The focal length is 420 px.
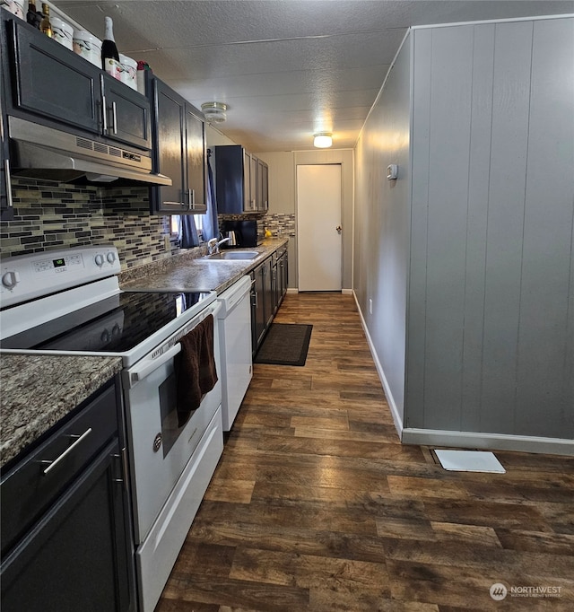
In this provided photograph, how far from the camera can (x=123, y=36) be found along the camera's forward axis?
2.16 m

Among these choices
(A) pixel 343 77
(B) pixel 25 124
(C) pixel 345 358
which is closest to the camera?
(B) pixel 25 124

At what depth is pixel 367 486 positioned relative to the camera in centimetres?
203

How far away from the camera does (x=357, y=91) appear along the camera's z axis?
3.25 m

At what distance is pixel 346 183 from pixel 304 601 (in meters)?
5.84

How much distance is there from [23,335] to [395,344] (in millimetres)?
2016

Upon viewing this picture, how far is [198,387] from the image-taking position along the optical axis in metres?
1.60

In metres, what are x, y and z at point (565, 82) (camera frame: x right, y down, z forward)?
(1.32, -1.06, 2.00)

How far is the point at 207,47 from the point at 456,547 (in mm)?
2695

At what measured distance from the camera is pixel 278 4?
1.87 m

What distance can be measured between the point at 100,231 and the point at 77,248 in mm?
437

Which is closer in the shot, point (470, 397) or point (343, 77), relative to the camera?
point (470, 397)

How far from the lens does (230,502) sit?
1925mm

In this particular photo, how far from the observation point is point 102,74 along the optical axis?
1686 millimetres

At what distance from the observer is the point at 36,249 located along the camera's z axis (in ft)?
5.72

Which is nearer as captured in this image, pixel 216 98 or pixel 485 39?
pixel 485 39

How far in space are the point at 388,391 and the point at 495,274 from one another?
1.11 m

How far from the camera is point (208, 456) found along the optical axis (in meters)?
2.00

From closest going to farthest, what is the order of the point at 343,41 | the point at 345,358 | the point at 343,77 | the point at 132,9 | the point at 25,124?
the point at 25,124 → the point at 132,9 → the point at 343,41 → the point at 343,77 → the point at 345,358

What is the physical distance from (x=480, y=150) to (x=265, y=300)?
7.95ft

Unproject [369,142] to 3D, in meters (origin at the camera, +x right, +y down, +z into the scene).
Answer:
(0.79, -1.55, 4.00)

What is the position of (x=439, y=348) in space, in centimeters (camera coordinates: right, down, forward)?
(83, 23, 230)

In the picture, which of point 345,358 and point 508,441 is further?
point 345,358
